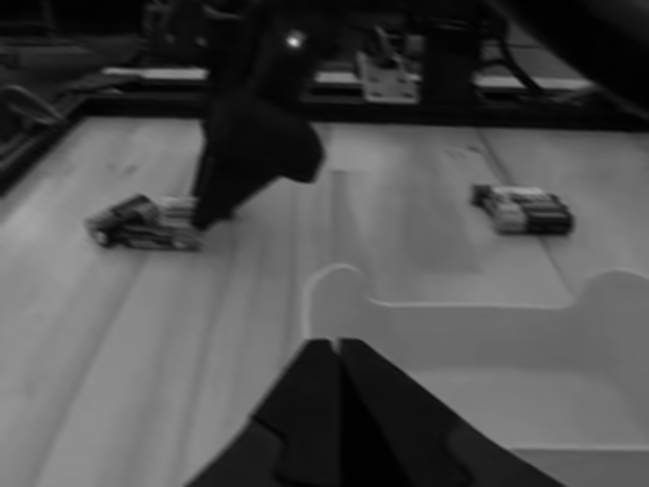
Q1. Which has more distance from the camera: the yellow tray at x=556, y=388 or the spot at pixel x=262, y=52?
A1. the spot at pixel x=262, y=52

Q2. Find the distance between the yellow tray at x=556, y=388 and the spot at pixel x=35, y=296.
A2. 11.0 inches

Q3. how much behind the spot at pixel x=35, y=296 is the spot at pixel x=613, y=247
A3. 3.1 inches

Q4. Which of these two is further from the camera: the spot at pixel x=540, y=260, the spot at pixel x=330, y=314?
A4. the spot at pixel x=540, y=260

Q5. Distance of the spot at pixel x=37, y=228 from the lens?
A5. 16.3 inches

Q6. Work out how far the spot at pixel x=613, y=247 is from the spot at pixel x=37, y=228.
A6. 15.3 inches

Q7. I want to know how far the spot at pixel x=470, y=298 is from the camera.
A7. 14.3 inches

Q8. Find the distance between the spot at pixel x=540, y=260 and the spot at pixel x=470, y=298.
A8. 2.7 inches

